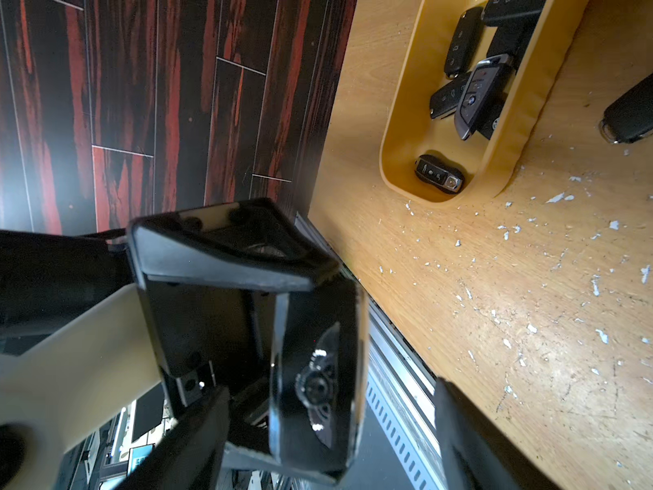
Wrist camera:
In terms of distance to the camera, between the key at pixel (440, 173) and the spot at (240, 49) the larger belongs to the spot at (240, 49).
In this image, the depth of the spot at (352, 120) is roughly 580 mm.
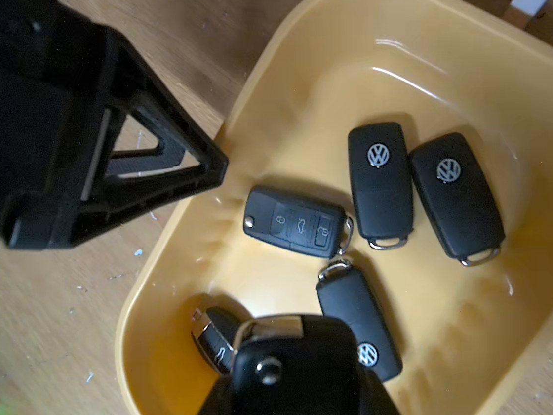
In terms of distance to the camera, between the spot at (522, 406) and the spot at (86, 229) the larger belongs to the spot at (522, 406).
In this image, the depth of the end wall at pixel (152, 355) is roughly 193 mm.
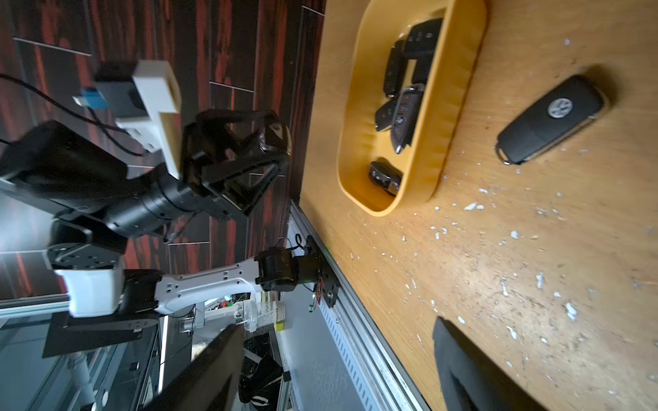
In terms of distance to the camera, between the spot at (526, 97) and the box at pixel (449, 116) the larger belongs to the box at pixel (449, 116).
In this image, the depth of the spot at (514, 71) is roughly 207 mm.
